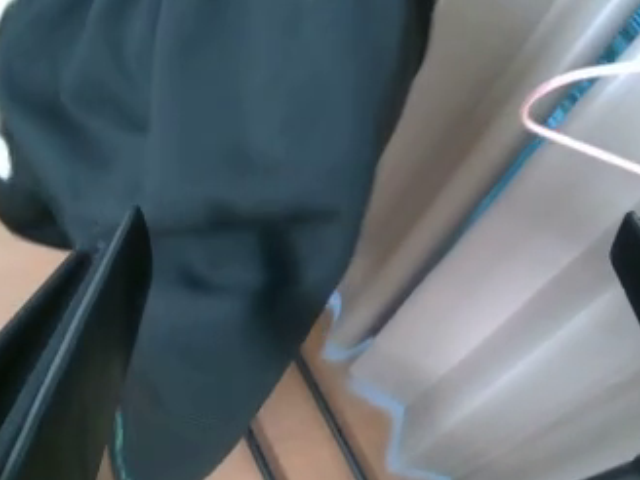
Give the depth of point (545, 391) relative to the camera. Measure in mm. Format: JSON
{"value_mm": 902}
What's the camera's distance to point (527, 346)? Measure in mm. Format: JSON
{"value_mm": 885}
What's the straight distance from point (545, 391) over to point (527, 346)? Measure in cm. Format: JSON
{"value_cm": 7.9}
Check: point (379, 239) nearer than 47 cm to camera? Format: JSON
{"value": false}
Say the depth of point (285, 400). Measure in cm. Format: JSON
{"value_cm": 126.6}
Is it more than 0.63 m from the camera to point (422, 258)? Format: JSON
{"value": true}
